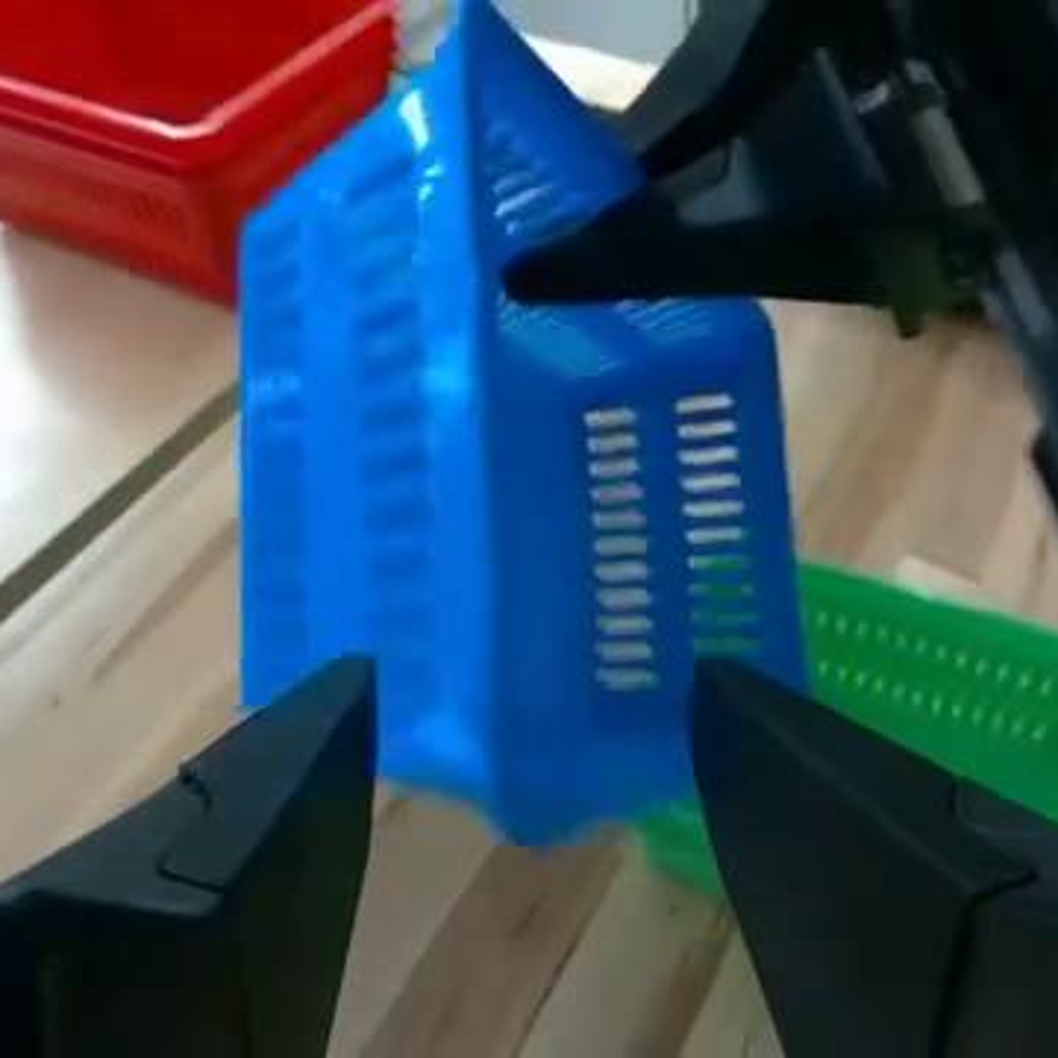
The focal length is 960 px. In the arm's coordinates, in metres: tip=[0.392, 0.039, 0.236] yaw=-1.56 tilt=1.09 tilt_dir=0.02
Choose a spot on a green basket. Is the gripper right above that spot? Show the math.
Green basket: pixel (1024, 703)
Spot straight below the gripper: (537, 988)
Offset right in the image ~ 0.183 m
Offset up in the image ~ 0.124 m
Image right, in the arm's axes = (cos(yaw), sin(yaw)) = (cos(-1.56), sin(-1.56)) = (0.011, -1.000)
Image up, in the arm's axes = (-sin(yaw), cos(yaw)) = (1.000, 0.011)
Move = offset right * image right + offset up * image up = 0.183 * (0.011, -1.000) + 0.124 * (1.000, 0.011) = (0.126, -0.182) m
Target = tip + move = (0.392, 0.039) + (0.126, -0.182) = (0.518, -0.143) m
Distance to move = sqrt(0.126**2 + (-0.182)**2) = 0.221 m
Lined up (within 0.02 m)? 0.221 >= 0.02, so no
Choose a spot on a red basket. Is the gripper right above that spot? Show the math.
Red basket: pixel (121, 116)
Spot straight below the gripper: (537, 988)
Offset right in the image ~ -0.114 m
Offset up in the image ~ 0.225 m
Image right, in the arm's axes = (cos(yaw), sin(yaw)) = (cos(-1.56), sin(-1.56)) = (0.011, -1.000)
Image up, in the arm's axes = (-sin(yaw), cos(yaw)) = (1.000, 0.011)
Move = offset right * image right + offset up * image up = -0.114 * (0.011, -1.000) + 0.225 * (1.000, 0.011) = (0.224, 0.116) m
Target = tip + move = (0.392, 0.039) + (0.224, 0.116) = (0.616, 0.155) m
Distance to move = sqrt(0.224**2 + 0.116**2) = 0.252 m
Lined up (within 0.02 m)? 0.252 >= 0.02, so no
